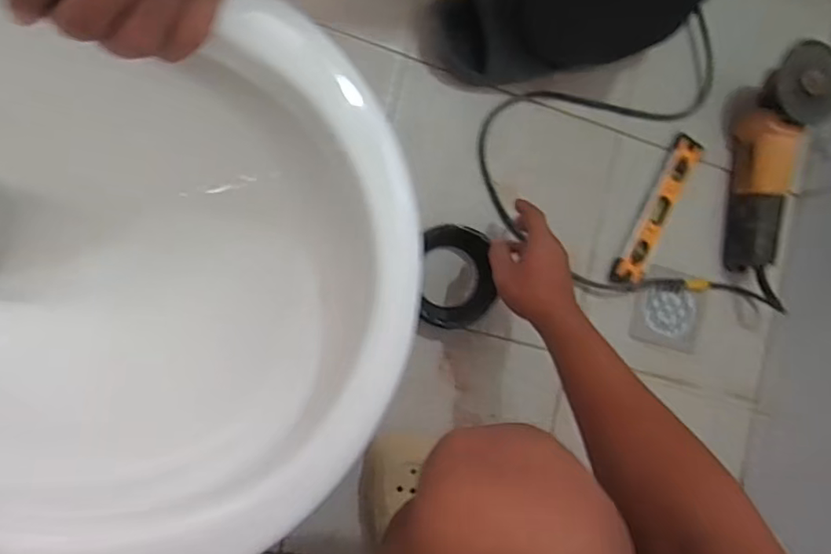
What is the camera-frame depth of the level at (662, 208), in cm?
78.9
